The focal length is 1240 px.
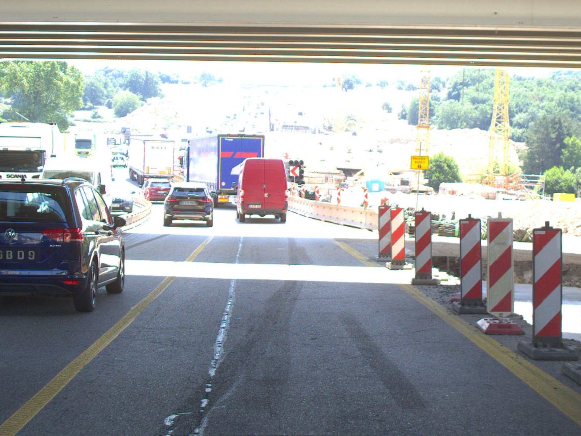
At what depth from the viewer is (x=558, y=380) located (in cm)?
1050

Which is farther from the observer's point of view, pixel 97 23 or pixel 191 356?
pixel 97 23

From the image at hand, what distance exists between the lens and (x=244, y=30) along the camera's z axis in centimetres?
3321

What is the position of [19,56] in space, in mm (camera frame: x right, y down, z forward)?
(-9271, -5488, 42468)

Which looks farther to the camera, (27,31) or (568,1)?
(27,31)

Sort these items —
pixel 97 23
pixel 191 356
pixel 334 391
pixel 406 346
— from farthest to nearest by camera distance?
1. pixel 97 23
2. pixel 406 346
3. pixel 191 356
4. pixel 334 391

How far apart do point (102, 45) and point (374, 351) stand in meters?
27.0

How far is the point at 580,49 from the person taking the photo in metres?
34.9

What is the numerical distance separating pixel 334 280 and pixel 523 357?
9509 millimetres

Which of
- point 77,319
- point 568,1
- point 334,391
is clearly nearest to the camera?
point 334,391

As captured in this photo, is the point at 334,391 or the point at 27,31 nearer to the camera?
the point at 334,391

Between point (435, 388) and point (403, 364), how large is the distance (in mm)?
1482

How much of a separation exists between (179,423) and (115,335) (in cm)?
492

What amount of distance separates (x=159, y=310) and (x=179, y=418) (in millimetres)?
7471

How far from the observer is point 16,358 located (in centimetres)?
1128

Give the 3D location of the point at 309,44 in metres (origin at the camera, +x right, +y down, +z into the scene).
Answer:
(0.56, -5.05, 36.50)

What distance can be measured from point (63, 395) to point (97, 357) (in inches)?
79.9

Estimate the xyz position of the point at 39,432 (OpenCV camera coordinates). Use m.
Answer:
(-1.60, 1.35, 7.90)

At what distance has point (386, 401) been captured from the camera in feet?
30.7

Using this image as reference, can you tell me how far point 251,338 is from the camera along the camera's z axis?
43.1 ft

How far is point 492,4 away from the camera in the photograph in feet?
97.4

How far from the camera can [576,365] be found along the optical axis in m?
11.4

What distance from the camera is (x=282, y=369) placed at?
10.9 meters
